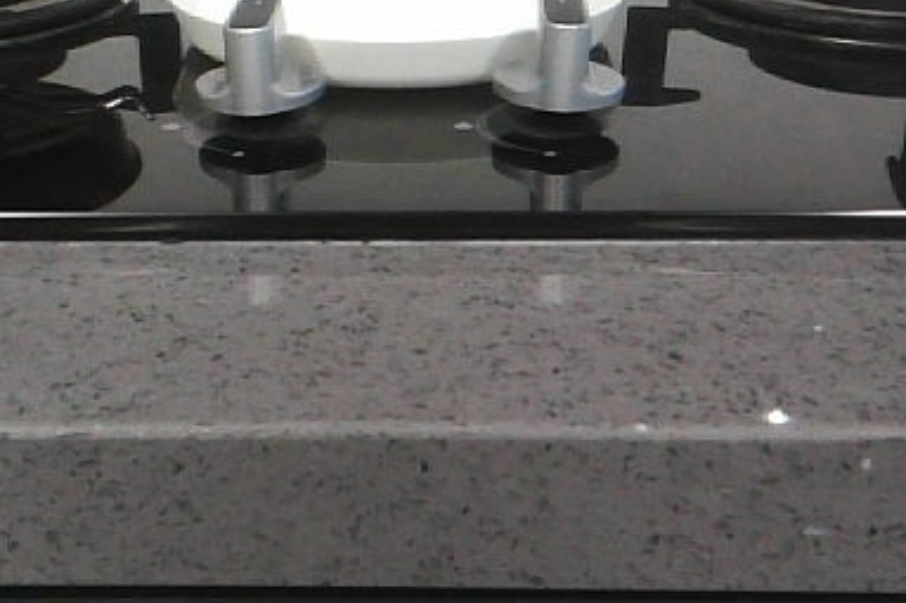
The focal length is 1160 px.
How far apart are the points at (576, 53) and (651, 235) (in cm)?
6.4
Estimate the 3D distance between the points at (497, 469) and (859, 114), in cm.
69.2
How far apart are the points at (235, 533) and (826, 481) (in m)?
0.121
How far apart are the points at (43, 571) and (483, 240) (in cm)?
13.7
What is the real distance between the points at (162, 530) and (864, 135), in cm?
72.6
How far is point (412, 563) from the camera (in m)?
0.245
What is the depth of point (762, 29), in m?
0.470
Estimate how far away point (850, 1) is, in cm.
47.9
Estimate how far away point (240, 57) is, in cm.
34.5
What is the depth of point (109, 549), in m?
0.244
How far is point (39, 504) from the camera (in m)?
0.240
